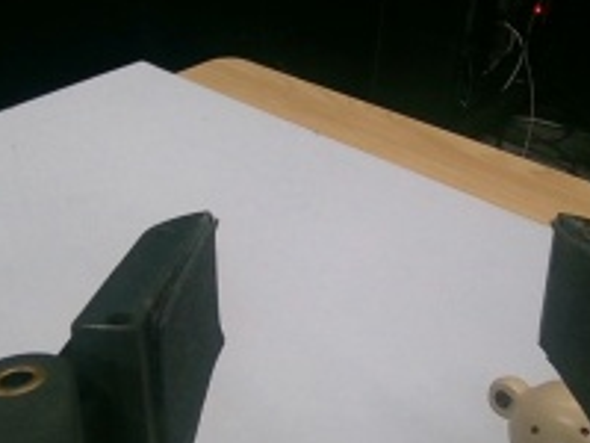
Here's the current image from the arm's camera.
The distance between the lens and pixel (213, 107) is 49.4 centimeters.
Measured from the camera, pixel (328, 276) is 33.2 centimeters away.
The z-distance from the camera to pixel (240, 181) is 40.8 centimeters.
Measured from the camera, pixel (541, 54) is 185.2 centimeters away.
